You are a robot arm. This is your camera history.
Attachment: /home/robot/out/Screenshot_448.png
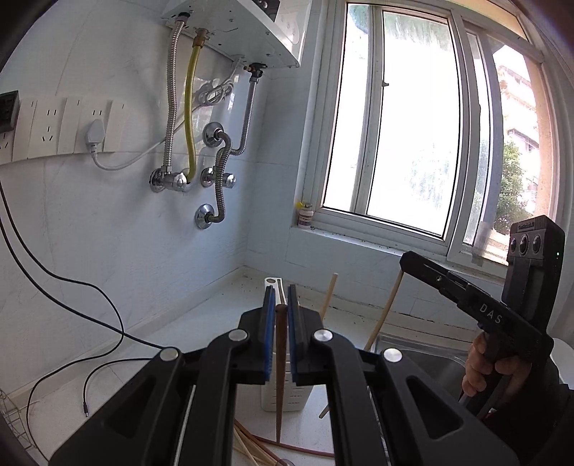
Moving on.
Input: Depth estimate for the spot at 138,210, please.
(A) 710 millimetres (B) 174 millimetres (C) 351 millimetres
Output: (C) 351 millimetres
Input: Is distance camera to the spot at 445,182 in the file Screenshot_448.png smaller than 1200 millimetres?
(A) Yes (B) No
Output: (A) Yes
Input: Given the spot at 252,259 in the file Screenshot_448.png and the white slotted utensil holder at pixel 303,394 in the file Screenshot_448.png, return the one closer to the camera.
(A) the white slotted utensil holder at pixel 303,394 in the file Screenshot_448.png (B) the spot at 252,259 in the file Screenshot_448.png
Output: (A) the white slotted utensil holder at pixel 303,394 in the file Screenshot_448.png
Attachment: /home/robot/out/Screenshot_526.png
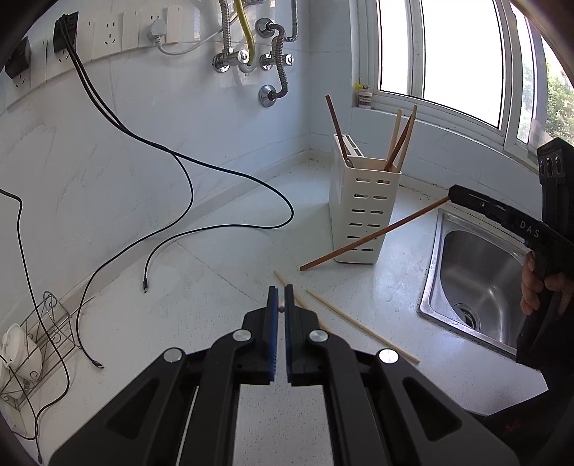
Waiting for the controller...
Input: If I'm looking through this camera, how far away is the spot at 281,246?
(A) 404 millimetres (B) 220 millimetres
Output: (A) 404 millimetres
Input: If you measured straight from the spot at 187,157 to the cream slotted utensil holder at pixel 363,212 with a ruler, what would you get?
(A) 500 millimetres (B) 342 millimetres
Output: (B) 342 millimetres
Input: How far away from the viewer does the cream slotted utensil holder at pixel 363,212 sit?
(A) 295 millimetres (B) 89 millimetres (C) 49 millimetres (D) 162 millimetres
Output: (A) 295 millimetres
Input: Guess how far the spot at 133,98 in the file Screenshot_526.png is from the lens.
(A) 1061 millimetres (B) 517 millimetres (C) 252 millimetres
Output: (C) 252 millimetres
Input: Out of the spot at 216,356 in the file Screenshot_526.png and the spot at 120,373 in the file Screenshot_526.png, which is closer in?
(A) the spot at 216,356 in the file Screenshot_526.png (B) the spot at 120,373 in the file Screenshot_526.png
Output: (A) the spot at 216,356 in the file Screenshot_526.png
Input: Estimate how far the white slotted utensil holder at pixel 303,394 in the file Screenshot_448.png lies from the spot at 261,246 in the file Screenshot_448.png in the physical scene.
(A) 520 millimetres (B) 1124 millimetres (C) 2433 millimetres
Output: (A) 520 millimetres
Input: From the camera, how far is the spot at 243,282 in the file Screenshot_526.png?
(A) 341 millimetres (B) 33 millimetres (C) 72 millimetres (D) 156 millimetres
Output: (A) 341 millimetres
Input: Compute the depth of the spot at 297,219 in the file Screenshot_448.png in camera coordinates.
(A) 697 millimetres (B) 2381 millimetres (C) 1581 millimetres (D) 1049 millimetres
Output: (A) 697 millimetres
